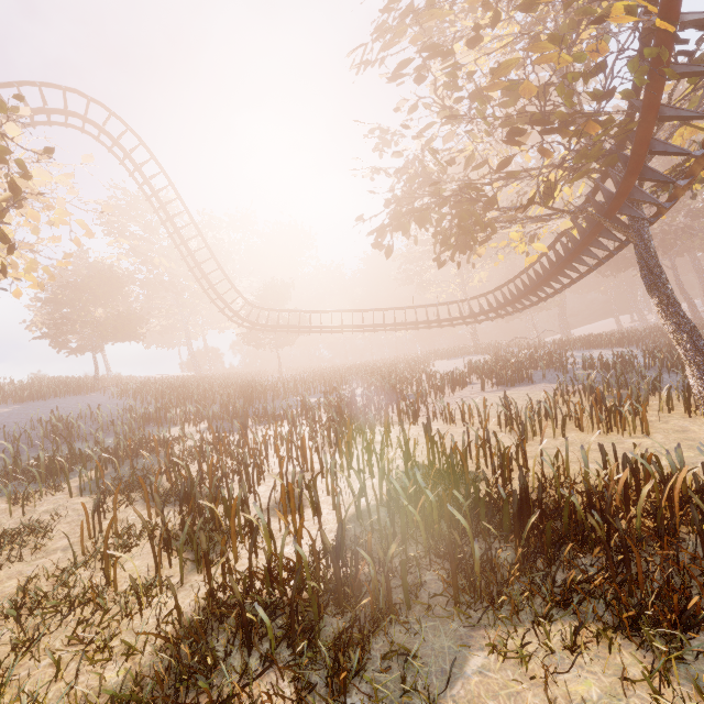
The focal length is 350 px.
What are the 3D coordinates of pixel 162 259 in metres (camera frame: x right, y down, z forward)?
(-21.55, -10.55, 39.97)

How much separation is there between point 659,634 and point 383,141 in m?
18.2

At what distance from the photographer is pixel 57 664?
4.04 meters

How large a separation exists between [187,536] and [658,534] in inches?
300

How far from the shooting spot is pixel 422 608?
15.2 feet

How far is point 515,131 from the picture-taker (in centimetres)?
840

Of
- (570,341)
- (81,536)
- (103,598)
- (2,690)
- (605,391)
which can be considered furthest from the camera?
(570,341)

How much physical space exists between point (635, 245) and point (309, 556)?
13.3m

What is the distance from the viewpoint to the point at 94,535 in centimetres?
727

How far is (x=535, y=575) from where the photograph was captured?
473cm

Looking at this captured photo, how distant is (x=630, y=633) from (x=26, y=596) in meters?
8.27

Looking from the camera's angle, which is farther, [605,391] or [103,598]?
[605,391]

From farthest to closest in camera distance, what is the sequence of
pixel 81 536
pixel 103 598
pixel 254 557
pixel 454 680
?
pixel 81 536 > pixel 254 557 > pixel 103 598 > pixel 454 680

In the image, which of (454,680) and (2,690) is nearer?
(454,680)

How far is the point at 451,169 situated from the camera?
44.2 meters

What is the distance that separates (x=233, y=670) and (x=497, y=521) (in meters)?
4.39

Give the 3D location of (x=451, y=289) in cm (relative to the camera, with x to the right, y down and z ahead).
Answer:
(1441, -899, 5094)

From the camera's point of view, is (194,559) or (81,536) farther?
(81,536)

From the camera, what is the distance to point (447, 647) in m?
4.07

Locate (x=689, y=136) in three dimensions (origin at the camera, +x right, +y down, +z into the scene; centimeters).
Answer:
(1425, -909, 1488)

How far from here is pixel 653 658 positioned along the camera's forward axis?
11.7 feet

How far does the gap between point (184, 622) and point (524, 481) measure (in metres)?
5.53

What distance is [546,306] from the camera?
52.5m
